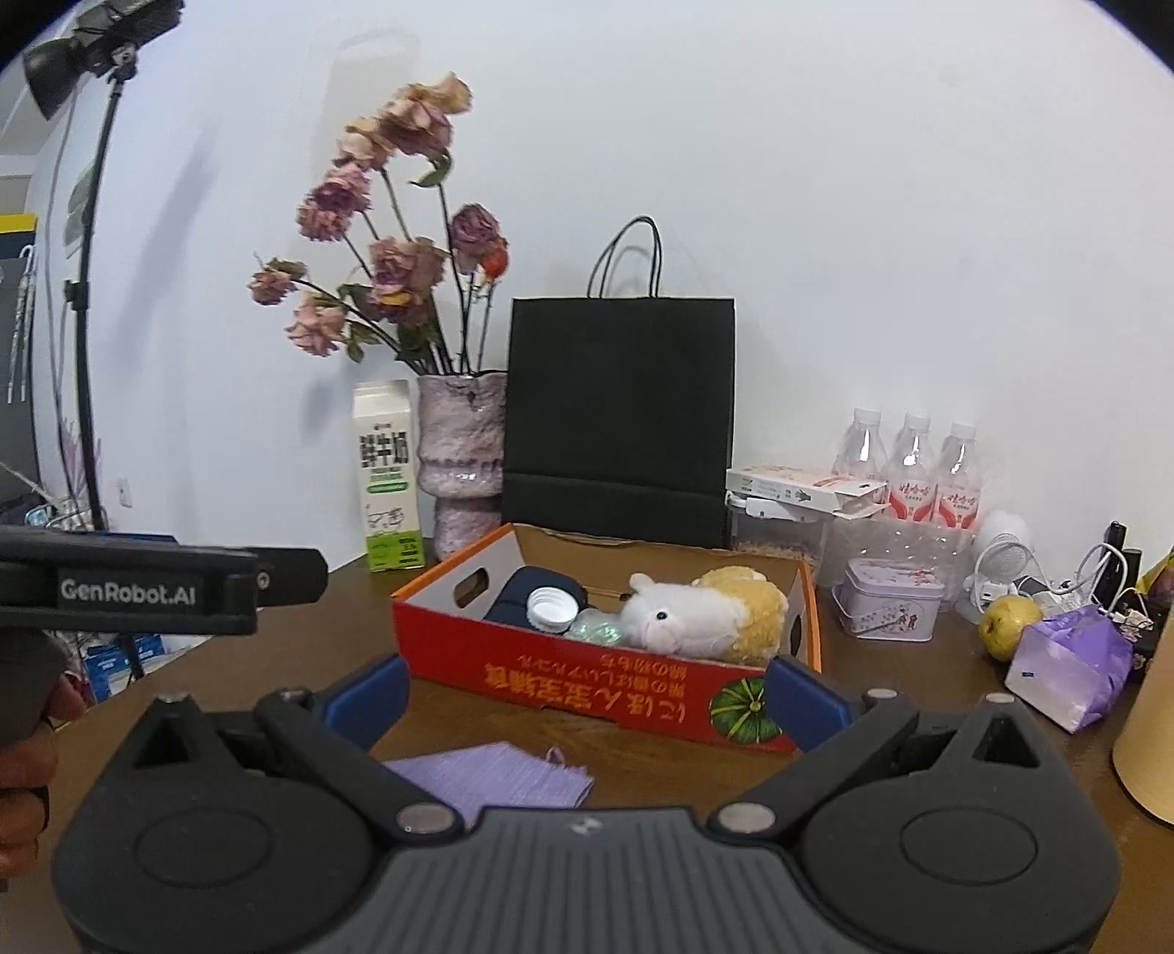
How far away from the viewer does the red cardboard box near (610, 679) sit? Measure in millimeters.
~371 millimeters.
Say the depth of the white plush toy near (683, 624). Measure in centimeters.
~35.3 centimeters.
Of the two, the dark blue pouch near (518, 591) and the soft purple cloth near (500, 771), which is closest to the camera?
The soft purple cloth.
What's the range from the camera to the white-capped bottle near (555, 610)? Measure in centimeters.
~44.2 centimeters.
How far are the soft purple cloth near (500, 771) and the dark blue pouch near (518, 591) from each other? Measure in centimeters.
~19.1 centimeters.
